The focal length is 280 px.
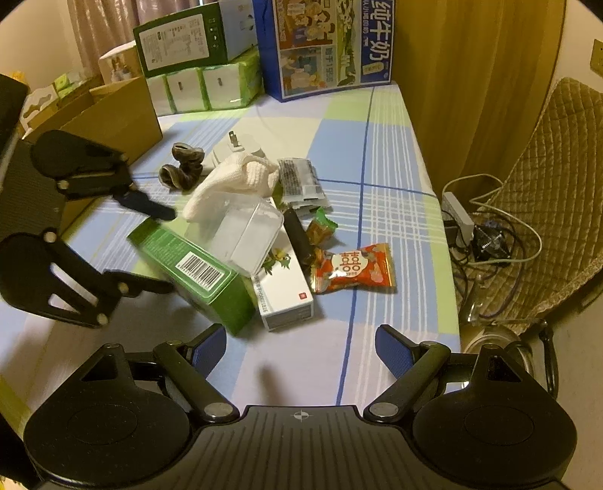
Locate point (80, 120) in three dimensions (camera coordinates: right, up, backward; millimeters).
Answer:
(-307, 196, -265)

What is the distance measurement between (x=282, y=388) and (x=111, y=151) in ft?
0.728

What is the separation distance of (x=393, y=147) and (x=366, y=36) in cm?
30.0

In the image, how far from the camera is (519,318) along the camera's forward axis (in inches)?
20.16

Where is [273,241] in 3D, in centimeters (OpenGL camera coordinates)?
(-2.1, 1.4, -21.7)

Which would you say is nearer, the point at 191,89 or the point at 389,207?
the point at 389,207

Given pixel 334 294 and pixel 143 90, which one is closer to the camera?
pixel 334 294

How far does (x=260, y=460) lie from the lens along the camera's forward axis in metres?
0.042

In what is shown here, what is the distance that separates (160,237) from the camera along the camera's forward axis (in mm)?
205

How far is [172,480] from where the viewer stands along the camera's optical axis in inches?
1.33

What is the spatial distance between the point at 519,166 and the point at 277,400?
807 millimetres

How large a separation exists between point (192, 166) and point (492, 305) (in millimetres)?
682

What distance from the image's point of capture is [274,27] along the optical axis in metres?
0.358

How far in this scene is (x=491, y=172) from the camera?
28.12 inches

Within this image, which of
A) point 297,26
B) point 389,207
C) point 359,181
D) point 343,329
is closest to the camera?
point 343,329

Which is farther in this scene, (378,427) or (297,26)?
(297,26)

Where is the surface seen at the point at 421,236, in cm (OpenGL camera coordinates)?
(12.3, 2.4, -26.8)

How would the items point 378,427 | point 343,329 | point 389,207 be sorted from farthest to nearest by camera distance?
point 389,207 → point 343,329 → point 378,427

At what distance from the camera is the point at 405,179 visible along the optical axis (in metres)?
0.323

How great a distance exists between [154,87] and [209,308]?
20.90 inches

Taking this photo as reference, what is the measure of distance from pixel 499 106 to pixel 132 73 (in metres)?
0.934

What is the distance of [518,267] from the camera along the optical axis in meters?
0.568

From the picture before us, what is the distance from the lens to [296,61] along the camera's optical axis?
42.4 cm
